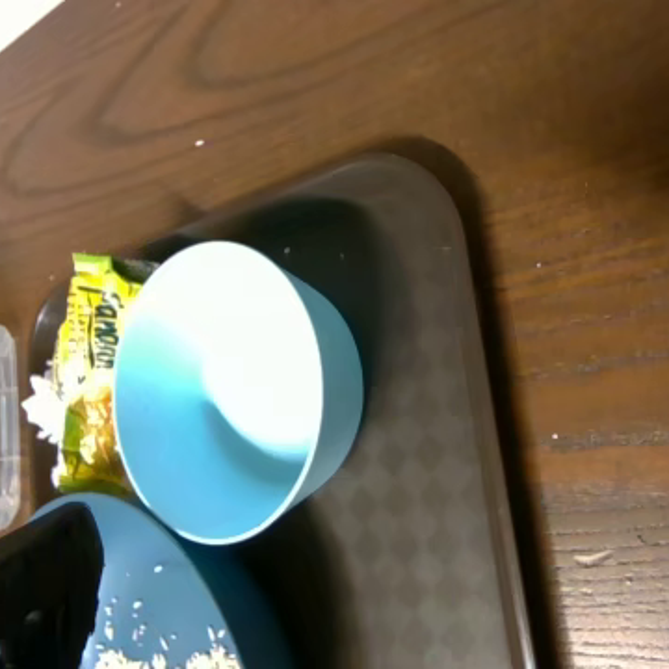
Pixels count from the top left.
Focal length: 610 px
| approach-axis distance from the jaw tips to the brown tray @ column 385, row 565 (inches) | 4.4 |
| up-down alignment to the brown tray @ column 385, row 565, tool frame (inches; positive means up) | -4.7 |
